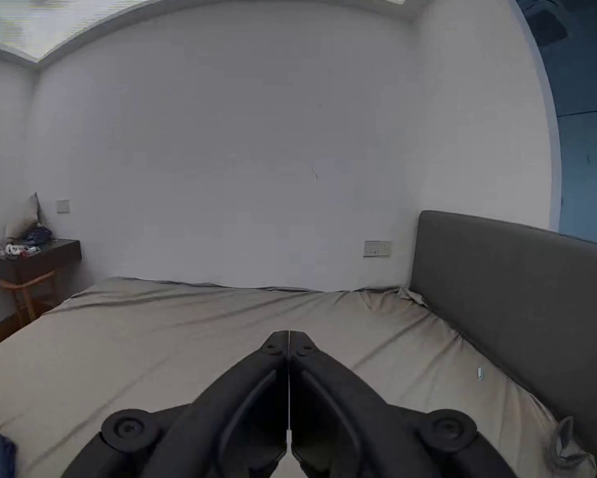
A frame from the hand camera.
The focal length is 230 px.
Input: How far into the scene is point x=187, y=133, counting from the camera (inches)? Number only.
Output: 43
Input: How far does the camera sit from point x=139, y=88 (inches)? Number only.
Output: 39
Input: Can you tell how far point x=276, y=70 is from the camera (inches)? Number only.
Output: 42
